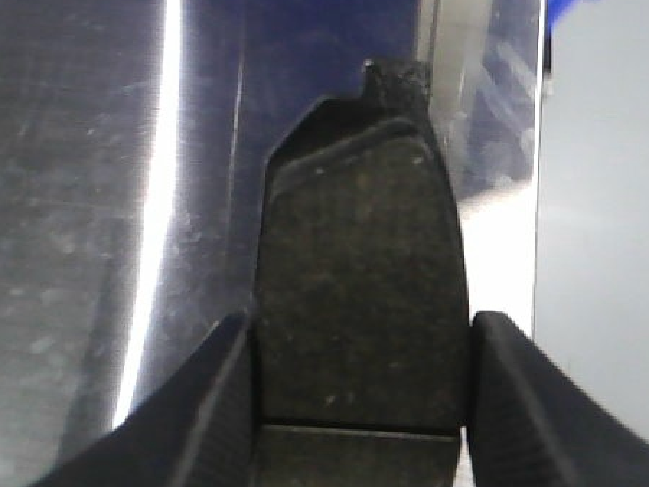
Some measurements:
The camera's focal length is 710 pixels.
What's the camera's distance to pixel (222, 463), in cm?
9.7

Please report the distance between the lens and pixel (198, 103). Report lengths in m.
0.353

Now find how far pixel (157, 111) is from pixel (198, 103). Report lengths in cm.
2.0

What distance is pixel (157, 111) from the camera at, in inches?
13.9

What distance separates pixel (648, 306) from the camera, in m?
1.063

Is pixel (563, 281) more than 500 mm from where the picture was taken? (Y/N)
Y

